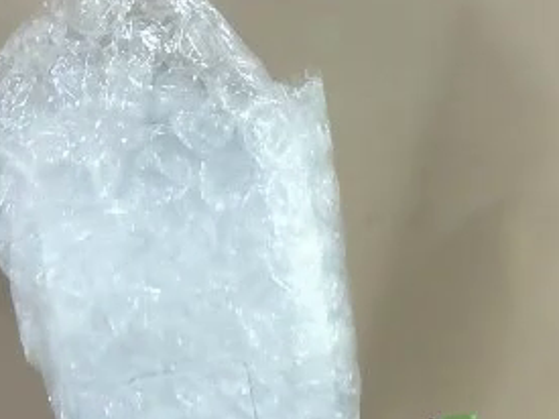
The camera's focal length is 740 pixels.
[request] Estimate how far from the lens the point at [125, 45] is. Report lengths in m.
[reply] approximately 0.101 m
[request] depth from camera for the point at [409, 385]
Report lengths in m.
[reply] approximately 0.218 m
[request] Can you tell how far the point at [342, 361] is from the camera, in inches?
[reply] approximately 4.9 in
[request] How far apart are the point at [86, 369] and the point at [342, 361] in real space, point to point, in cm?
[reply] approximately 4.3 cm
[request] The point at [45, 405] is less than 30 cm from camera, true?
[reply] yes
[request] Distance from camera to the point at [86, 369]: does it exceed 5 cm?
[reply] yes
